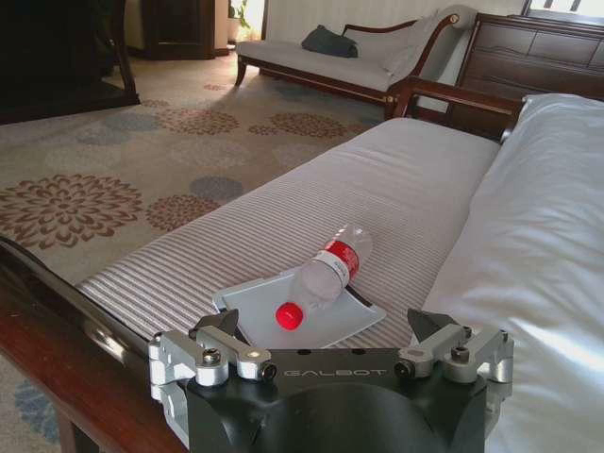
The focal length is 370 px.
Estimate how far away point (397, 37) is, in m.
3.127
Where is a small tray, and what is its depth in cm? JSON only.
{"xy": [259, 297], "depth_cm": 51.7}
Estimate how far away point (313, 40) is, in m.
3.282
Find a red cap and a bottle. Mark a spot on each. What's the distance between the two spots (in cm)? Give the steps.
Red cap: at (290, 315), depth ≈ 45.2 cm
Bottle: at (322, 278), depth ≈ 49.1 cm
Difference across the image ≈ 5.7 cm
Depth difference = 49.1 - 45.2 = 3.9 cm
Distance = √(difference across the image² + depth difference²) = √(5.7² + 3.9²) = 6.9 cm
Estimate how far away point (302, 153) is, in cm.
223.9
